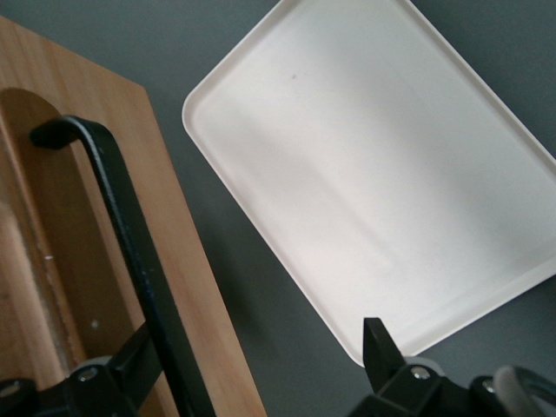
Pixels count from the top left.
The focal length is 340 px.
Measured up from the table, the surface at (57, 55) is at 23.0 cm.
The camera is 36.7 cm above the table.
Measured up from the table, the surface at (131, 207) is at 26.0 cm.
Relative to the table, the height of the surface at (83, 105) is 22.4 cm.
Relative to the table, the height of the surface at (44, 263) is 27.3 cm.
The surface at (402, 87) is 0.0 cm above the table.
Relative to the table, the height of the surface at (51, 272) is 27.2 cm.
